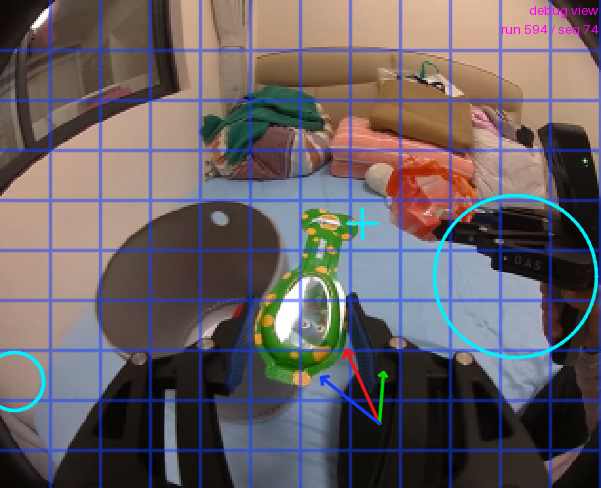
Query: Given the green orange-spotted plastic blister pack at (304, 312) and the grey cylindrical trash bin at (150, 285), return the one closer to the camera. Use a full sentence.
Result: Comparing the green orange-spotted plastic blister pack at (304, 312) with the grey cylindrical trash bin at (150, 285), the nearer to the camera is the green orange-spotted plastic blister pack.
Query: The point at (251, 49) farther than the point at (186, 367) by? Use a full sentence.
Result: Behind the point at (186, 367), at a greater camera distance, sits the point at (251, 49), by 94.7 centimetres.
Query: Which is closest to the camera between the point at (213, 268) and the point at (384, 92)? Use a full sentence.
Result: Looking at the point at (213, 268) and the point at (384, 92), the camera sits closer to the point at (213, 268).
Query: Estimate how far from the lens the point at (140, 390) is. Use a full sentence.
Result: The z-distance from the camera to the point at (140, 390) is 4.7 centimetres.
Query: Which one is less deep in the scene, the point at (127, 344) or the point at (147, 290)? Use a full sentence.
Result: For the point at (127, 344) versus the point at (147, 290), closer to the camera is the point at (127, 344).
